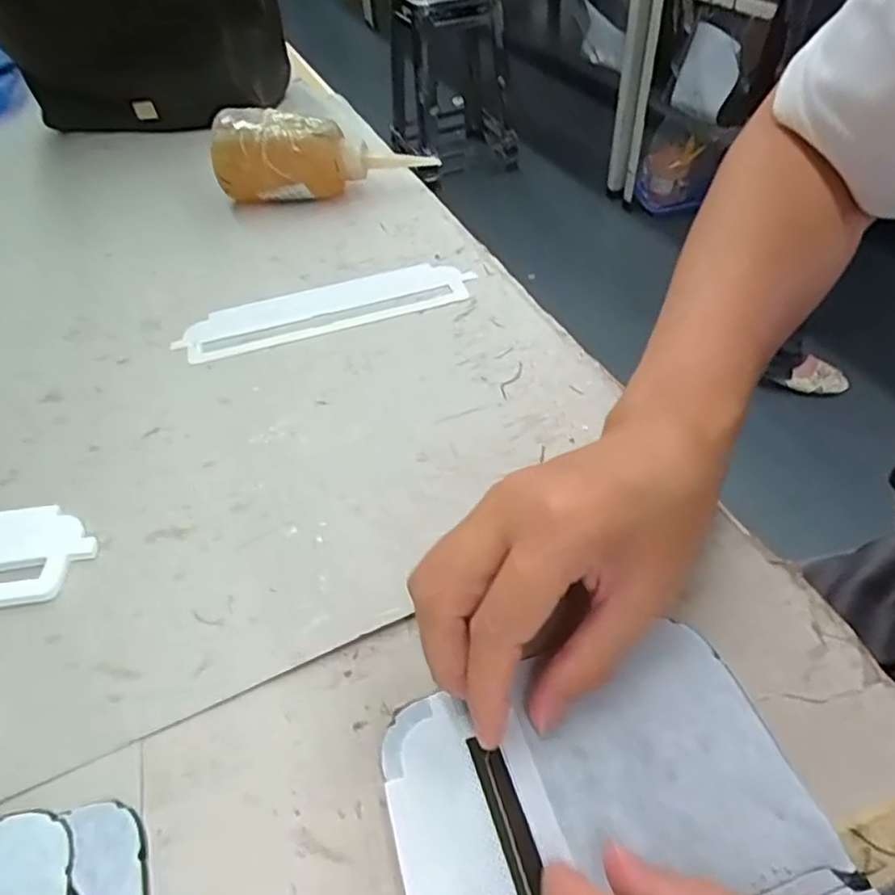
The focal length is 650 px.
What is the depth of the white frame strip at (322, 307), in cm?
42.4
